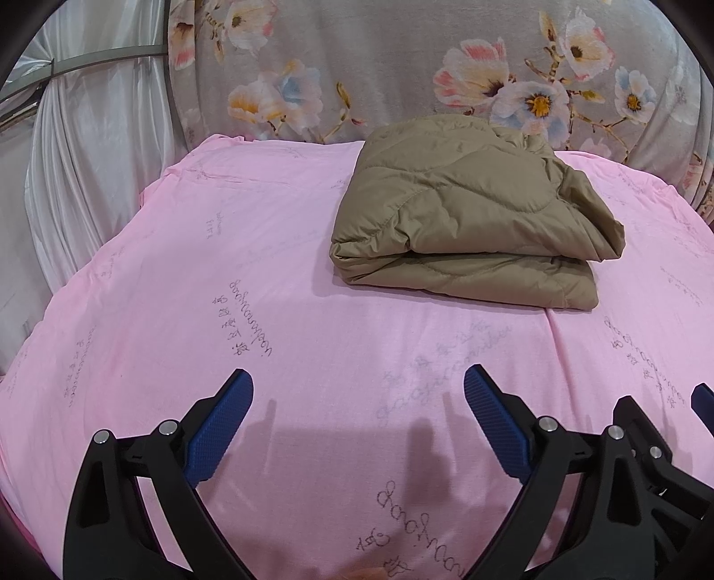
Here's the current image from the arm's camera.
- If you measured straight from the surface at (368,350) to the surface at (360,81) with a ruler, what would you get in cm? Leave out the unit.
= 59.4
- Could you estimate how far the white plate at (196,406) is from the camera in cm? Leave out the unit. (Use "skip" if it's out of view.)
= skip
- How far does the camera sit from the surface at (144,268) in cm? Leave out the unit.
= 29.3
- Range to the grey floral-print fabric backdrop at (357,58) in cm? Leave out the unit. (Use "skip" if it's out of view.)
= 44.4
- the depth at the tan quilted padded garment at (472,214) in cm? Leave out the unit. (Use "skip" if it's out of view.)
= 17.4
